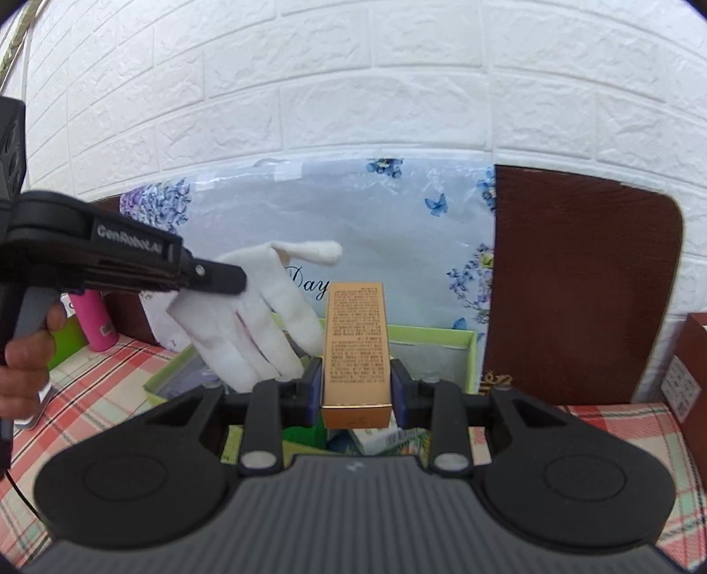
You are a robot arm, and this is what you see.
| range to pixel (408, 72) | 0.245 m |
| range to pixel (250, 99) | 0.295 m |
| range to pixel (170, 157) | 0.352 m |
